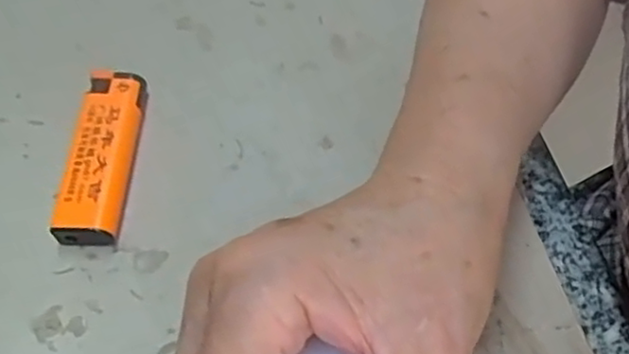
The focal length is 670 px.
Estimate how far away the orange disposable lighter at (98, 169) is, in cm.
27.6
